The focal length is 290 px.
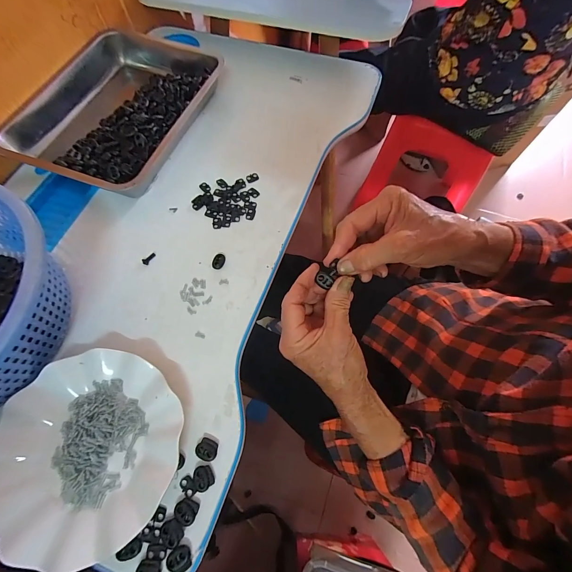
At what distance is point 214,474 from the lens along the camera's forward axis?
0.283 metres

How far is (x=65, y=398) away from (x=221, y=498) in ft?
0.656

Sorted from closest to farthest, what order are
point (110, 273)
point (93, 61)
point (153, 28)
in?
point (110, 273) < point (93, 61) < point (153, 28)

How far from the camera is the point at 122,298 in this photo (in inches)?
14.32

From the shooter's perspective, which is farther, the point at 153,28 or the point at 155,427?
the point at 153,28

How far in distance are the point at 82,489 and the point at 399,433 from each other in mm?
311

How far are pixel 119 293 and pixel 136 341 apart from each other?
0.070m

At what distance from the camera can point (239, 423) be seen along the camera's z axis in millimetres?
303

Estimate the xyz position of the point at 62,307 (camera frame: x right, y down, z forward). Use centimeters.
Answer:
(-25.2, 2.5, 32.7)

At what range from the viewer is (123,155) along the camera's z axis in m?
0.415

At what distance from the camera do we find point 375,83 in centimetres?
53.5

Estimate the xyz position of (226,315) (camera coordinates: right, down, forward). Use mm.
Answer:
(-73, 36, 352)

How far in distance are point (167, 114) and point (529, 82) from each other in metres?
0.707

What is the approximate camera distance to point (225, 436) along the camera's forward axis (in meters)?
0.298

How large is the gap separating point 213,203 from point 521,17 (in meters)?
0.618

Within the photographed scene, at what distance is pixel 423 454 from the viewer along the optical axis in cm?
27.5

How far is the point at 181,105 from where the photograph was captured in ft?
1.520

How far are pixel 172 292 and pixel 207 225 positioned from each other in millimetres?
106

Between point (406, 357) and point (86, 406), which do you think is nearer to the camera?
point (86, 406)

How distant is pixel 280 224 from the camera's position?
0.403 m

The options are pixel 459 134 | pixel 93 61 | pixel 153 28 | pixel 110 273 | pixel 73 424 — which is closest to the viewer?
pixel 73 424

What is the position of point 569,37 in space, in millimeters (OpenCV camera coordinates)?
(500, -438, 535)

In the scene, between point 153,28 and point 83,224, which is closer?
point 83,224
